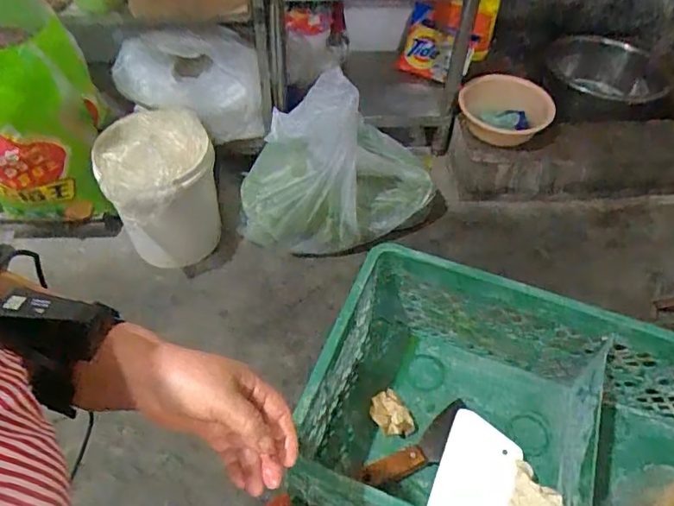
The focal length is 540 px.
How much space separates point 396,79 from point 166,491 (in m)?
1.394

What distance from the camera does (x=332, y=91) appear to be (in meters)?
1.224

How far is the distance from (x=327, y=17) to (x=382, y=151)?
428 millimetres

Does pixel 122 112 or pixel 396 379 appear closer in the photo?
pixel 396 379

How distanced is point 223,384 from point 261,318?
47.11 inches

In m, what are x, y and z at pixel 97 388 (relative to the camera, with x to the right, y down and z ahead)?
(-0.175, 0.099, 0.399)

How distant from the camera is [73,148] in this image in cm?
137.5

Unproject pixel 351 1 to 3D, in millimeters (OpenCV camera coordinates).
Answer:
(44, -752, 1622)

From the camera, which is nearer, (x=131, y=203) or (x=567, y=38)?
(x=131, y=203)

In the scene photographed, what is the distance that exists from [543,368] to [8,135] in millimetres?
1231

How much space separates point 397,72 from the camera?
1.827m

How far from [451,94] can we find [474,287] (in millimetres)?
1306

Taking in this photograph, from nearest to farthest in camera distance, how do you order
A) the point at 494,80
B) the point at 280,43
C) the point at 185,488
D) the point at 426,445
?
the point at 426,445 → the point at 185,488 → the point at 280,43 → the point at 494,80

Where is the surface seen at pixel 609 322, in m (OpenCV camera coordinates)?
(0.343, 0.087, 0.683)

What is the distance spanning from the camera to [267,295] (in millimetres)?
1601

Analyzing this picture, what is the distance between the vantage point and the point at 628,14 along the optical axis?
205.2 centimetres

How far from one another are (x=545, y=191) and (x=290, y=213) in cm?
86.1

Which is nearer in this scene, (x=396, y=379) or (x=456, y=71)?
(x=396, y=379)

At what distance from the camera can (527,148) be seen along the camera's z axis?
1694 mm

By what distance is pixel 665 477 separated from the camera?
62.1 cm

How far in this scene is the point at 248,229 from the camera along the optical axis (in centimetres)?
162.6

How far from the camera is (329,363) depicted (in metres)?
0.624

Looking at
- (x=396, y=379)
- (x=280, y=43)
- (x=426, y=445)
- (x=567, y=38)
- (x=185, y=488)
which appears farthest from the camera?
(x=567, y=38)
